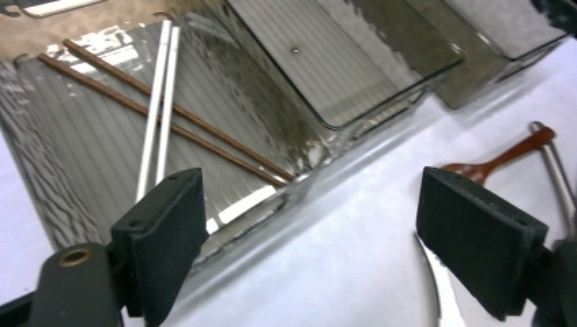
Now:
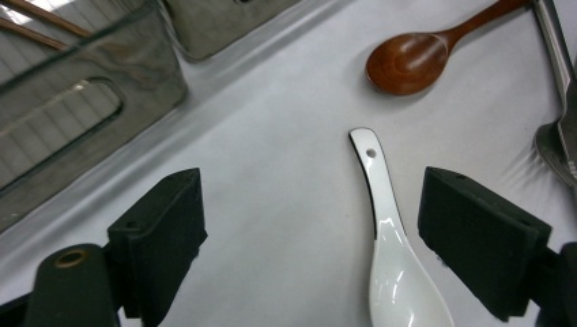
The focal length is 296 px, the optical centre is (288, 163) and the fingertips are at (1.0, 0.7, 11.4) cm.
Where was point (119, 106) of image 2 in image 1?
[278, 208]
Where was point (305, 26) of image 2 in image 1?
[382, 150]
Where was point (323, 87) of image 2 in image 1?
[395, 197]
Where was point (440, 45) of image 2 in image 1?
[479, 175]
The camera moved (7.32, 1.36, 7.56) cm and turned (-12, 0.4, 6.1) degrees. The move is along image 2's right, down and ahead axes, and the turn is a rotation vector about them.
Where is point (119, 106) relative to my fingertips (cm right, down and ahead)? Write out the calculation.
In image 1: (278, 208)
Lens distortion: small
With the camera's turn undone = (278, 208) rotated by (12, -0.4, -6.1) degrees = (278, 147)
Shift in x = 278 - 119 = 159 px
Pixels from centre = 278 - 288 = -10 px
Depth = (focal length * move right - pixels from centre * move ahead) / shift = (296 * 7.32 - (-10) * 7.56) / 159 = (2166.72 - (-75.6)) / 159 = 2242.32 / 159 = 14.1 cm
Right of the camera = (x - centre x) * depth / focal length = (119 - 288) * 14.1 / 296 = -8.1 cm
Down from the camera = (y - centre y) * depth / focal length = (106 - 163) * 14.1 / 296 = -2.7 cm
Offset = (right, down, depth) - fingertips = (-8.1, -2.7, 14.1) - (1.0, 0.7, 11.4) = (-9.1, -3.4, 2.7) cm
Between the fingers? no
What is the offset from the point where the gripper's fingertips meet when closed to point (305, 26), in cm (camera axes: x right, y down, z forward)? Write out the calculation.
In image 1: (382, 150)
Lens distortion: small
With the camera's turn undone = (382, 150) rotated by (12, -0.4, -6.1) degrees = (378, 76)
Shift in x = 378 - 305 = 73 px
Pixels from centre = 378 - 288 = 90 px
Depth = (focal length * move right - pixels from centre * move ahead) / shift = (296 * 7.32 - 90 * 7.56) / 73 = (2166.72 - 680.4) / 73 = 1486.32 / 73 = 20.4 cm
Right of the camera = (x - centre x) * depth / focal length = (305 - 288) * 20.4 / 296 = 1.2 cm
Down from the camera = (y - centre y) * depth / focal length = (26 - 163) * 20.4 / 296 = -9.4 cm
Offset = (right, down, depth) - fingertips = (1.2, -9.4, 20.4) - (1.0, 0.7, 11.4) = (0.2, -10.1, 9.0) cm
Between the fingers? no
